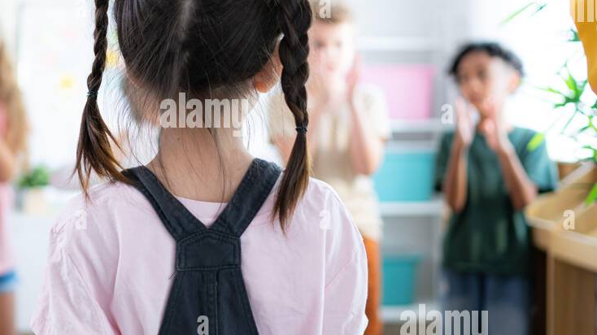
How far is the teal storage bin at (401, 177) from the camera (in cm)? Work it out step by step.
Edges: (374, 175), (434, 175)
True span ≈ 28.3 cm
Span in pixels = 434 − 374 = 60 px
Focal length ≈ 830 px
Distance = focal length × true span ÷ span in pixels = 830 × 28.3 ÷ 60 = 391.5 cm
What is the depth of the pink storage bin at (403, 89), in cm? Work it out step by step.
Edges: (363, 76), (434, 76)
True span ≈ 34.2 cm
Span in pixels = 434 − 363 = 71 px
Distance = focal length × true span ÷ span in pixels = 830 × 34.2 ÷ 71 = 399.8 cm
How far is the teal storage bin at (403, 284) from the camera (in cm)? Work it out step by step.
Edges: (400, 256), (400, 306)
True span ≈ 23.1 cm
Span in pixels = 306 − 256 = 50 px
Distance = focal length × true span ÷ span in pixels = 830 × 23.1 ÷ 50 = 383.5 cm
